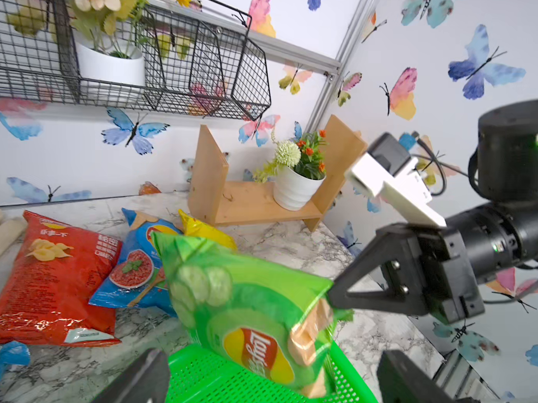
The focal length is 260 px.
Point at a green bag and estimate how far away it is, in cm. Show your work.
Position in the image: (252, 308)
Endpoints: (227, 358), (260, 259)
Apparent span = sqrt((260 - 227)^2 + (358 - 259)^2) = 104 px
Actual span ≈ 9.1 cm
Depth = focal length * actual span / apparent span = 260 * 9.1 / 104 = 22.8 cm
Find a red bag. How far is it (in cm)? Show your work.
Position in the image: (65, 259)
Endpoints: (38, 344), (40, 215)
Apparent span = sqrt((40 - 38)^2 + (344 - 215)^2) = 129 px
Actual span ≈ 18.9 cm
Depth = focal length * actual span / apparent span = 260 * 18.9 / 129 = 38.1 cm
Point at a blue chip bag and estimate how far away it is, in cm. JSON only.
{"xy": [135, 287], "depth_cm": 41.3}
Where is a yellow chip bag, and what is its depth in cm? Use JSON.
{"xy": [192, 224], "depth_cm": 51.5}
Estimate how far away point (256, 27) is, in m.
0.62
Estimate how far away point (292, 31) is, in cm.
68.1
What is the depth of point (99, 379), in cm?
38.1
